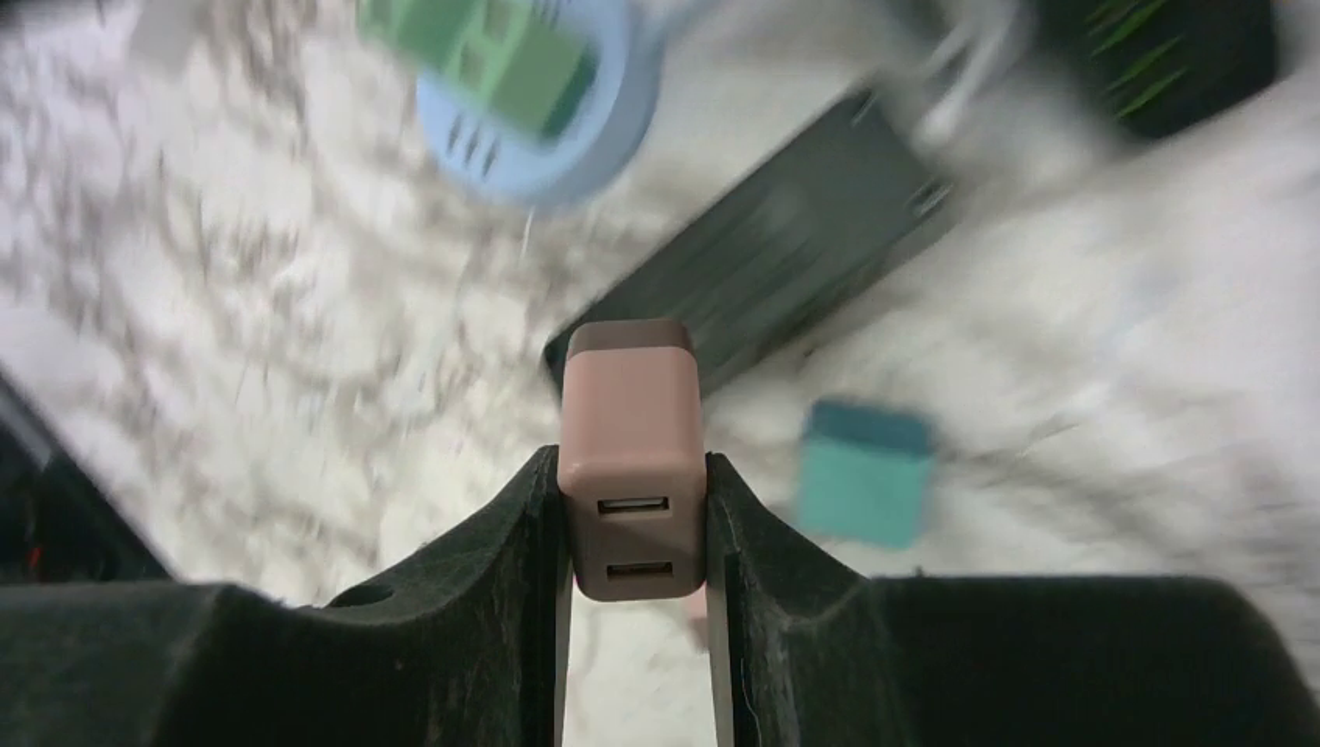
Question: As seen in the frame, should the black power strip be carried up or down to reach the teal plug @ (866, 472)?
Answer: down

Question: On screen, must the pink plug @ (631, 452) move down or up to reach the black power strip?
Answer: up

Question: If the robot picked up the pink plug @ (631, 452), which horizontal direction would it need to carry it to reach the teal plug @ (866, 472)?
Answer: right

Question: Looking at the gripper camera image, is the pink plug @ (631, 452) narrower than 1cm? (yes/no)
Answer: No

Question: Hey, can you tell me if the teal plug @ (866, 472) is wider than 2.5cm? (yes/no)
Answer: Yes

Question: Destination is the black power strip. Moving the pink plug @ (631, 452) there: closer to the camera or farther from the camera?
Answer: farther

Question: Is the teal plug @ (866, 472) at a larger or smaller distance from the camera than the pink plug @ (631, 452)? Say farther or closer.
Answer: farther

